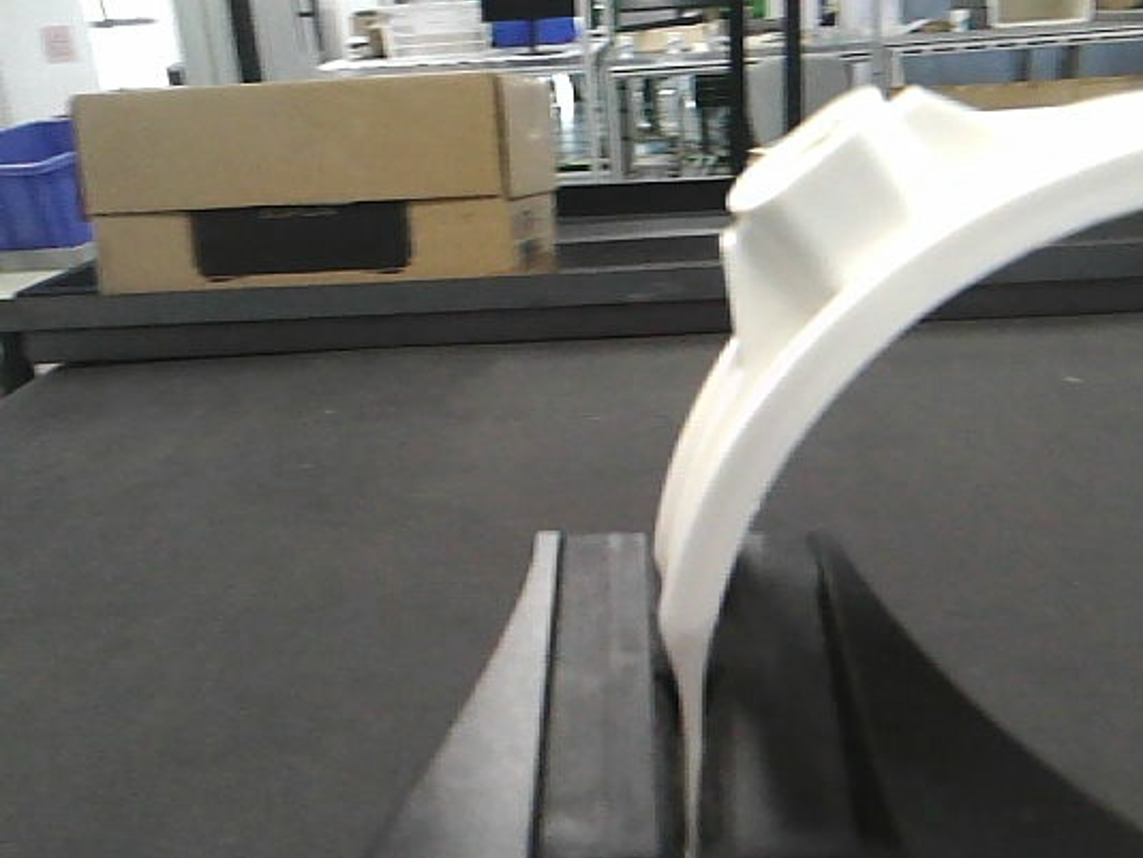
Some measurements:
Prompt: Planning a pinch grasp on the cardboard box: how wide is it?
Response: 22.1 cm

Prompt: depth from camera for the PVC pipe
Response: 8.3 cm

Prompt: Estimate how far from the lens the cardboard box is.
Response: 115.1 cm

